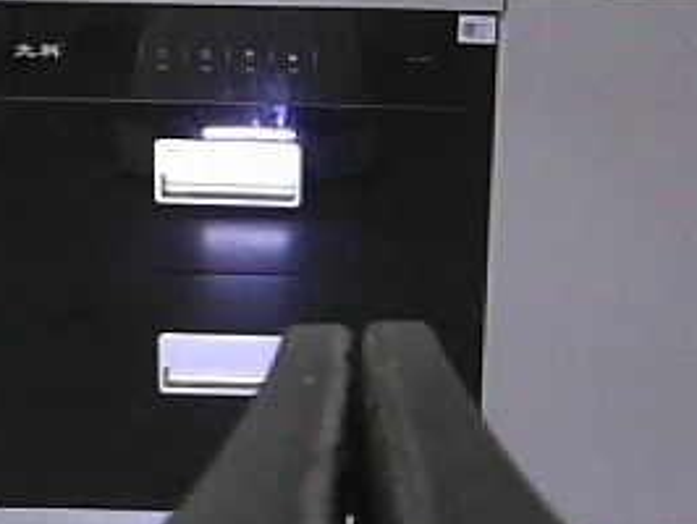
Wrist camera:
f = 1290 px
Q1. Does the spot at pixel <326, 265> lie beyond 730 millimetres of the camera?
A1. Yes

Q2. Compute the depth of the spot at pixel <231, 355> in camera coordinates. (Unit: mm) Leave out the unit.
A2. 1548

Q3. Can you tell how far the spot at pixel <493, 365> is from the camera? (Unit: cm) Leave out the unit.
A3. 152.7

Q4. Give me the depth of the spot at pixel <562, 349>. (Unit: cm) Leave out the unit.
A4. 151.4

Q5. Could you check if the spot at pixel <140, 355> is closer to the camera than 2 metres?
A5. Yes

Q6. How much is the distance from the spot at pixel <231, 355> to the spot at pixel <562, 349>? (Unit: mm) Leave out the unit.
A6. 383

